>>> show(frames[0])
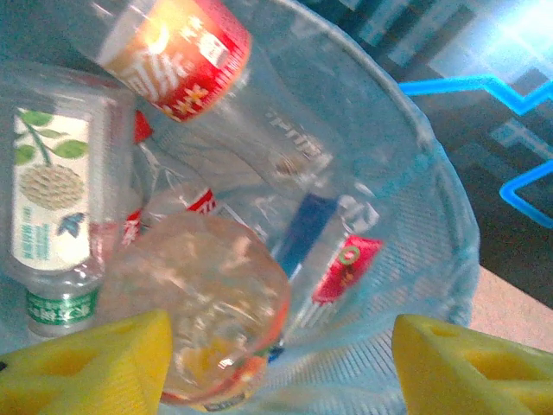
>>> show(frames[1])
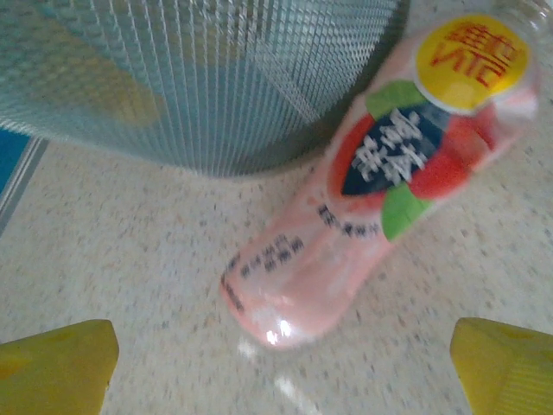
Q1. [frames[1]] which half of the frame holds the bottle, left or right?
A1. right

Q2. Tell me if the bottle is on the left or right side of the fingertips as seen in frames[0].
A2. left

